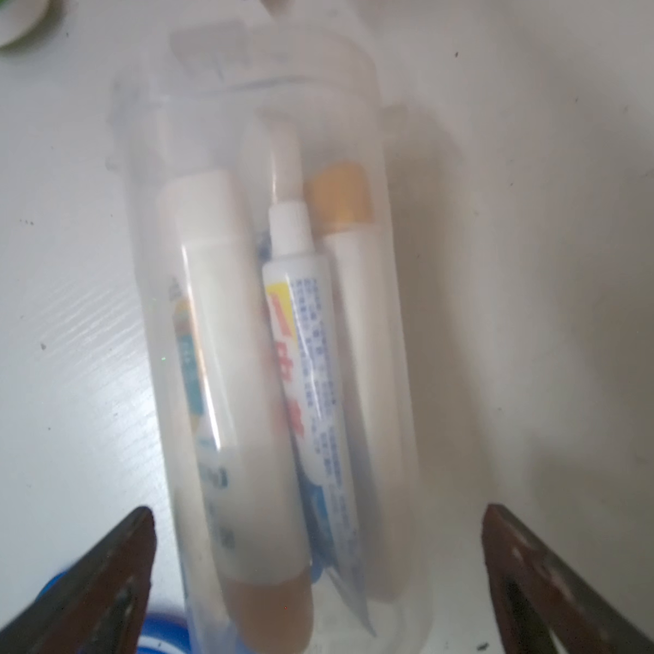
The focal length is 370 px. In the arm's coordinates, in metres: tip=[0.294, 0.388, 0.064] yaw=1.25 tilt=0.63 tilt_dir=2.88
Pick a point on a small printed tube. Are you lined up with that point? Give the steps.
Small printed tube: at (296, 325)
Going straight down, the gripper lands at: (319, 479)
Offset right in the picture ≈ -0.006 m
Offset up in the picture ≈ 0.050 m
Picture right, in the arm's axes = (cos(yaw), sin(yaw)) = (cos(1.25), sin(1.25)) = (0.315, 0.949)
Picture up, in the arm's axes = (-sin(yaw), cos(yaw)) = (-0.949, 0.315)
Move = offset right × picture right + offset up × picture up = -0.006 × (0.315, 0.949) + 0.050 × (-0.949, 0.315) = (-0.049, 0.010) m
Target = tip + move = (0.294, 0.388) + (-0.049, 0.010) = (0.245, 0.398) m
Distance to move = √((-0.049)² + 0.010²) = 0.050 m
Lined up (within 0.02 m)? 0.050 ≥ 0.02, so no
